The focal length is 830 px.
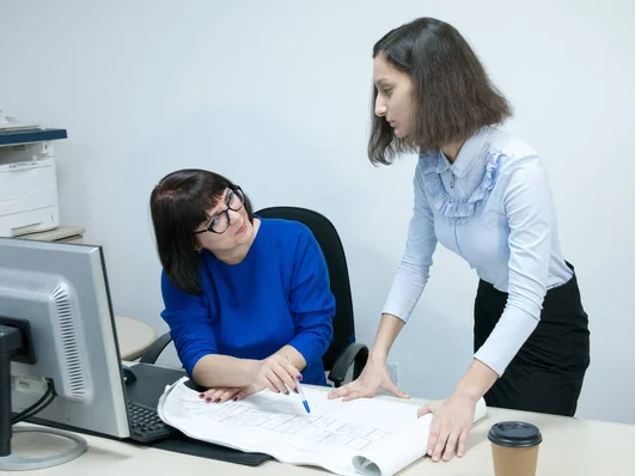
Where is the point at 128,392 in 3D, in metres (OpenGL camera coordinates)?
(-0.41, -0.34, -1.84)

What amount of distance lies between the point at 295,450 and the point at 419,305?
1340mm

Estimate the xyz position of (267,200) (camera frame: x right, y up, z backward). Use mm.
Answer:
(-177, 133, -2935)

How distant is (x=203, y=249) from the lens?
76.7 inches

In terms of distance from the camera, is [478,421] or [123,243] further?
[123,243]

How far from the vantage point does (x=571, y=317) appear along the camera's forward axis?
1.78 m

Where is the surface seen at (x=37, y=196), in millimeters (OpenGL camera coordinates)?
(-993, 146, -2976)

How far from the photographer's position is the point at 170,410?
168 cm

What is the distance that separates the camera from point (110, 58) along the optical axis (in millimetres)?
3119

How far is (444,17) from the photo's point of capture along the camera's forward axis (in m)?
2.54

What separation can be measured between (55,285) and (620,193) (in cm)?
168

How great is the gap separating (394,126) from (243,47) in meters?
1.35

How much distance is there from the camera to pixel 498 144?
1609mm

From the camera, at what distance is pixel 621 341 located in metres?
2.50

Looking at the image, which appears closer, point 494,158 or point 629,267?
point 494,158

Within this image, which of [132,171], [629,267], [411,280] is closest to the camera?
[411,280]

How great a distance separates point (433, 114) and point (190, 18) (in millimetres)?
1612

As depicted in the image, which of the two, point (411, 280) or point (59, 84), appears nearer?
point (411, 280)

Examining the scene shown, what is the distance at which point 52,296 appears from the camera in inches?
56.2

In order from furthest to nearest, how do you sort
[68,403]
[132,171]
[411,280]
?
[132,171]
[411,280]
[68,403]

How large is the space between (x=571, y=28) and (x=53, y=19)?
6.33ft

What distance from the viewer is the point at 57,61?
127 inches

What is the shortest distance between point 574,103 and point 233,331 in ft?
4.04
